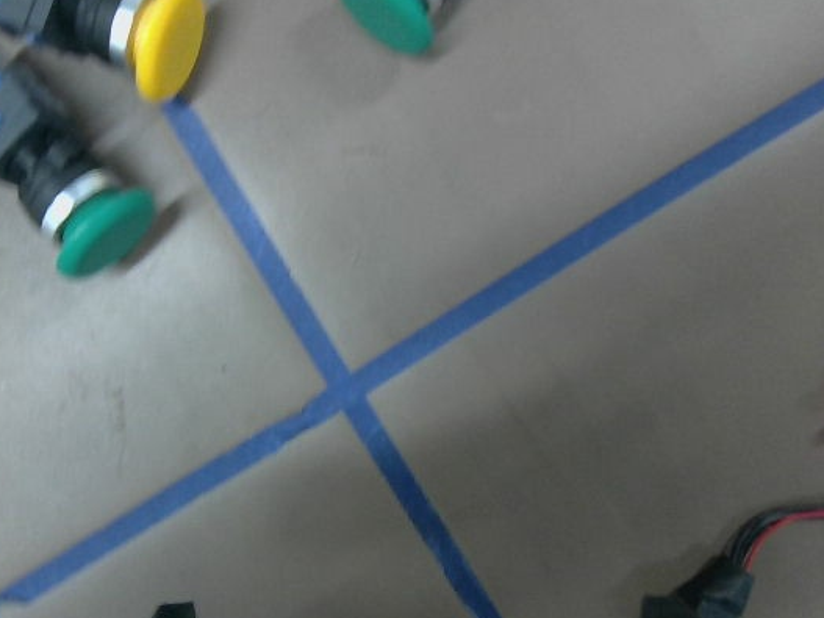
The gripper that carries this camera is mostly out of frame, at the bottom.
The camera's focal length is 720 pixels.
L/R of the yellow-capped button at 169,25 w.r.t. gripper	left
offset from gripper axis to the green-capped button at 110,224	left 9.0 cm, up 9.1 cm
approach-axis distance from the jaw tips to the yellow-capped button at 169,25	8.2 cm
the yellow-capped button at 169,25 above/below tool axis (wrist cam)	up 15.2 cm
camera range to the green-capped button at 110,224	22.8 cm
